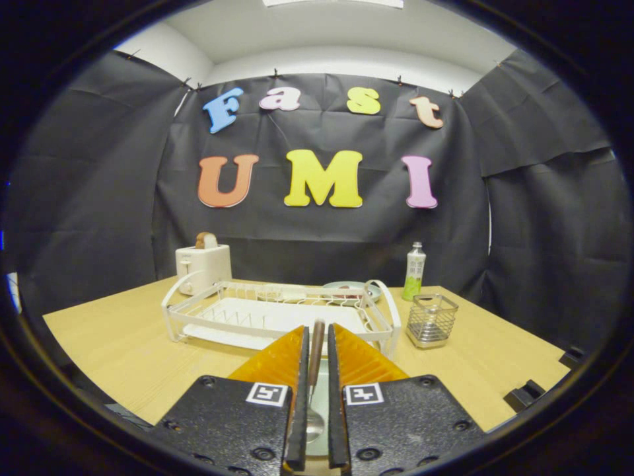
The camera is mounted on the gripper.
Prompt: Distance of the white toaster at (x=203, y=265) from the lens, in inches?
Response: 21.8 inches

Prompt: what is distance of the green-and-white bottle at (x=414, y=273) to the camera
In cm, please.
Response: 61.8 centimetres

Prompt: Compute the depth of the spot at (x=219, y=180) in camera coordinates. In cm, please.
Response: 91.1 centimetres

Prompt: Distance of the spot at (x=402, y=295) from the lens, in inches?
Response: 25.5 inches

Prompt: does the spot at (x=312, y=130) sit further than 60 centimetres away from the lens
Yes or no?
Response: yes

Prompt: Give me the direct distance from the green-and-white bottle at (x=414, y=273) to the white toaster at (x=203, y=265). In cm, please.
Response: 64.6 centimetres

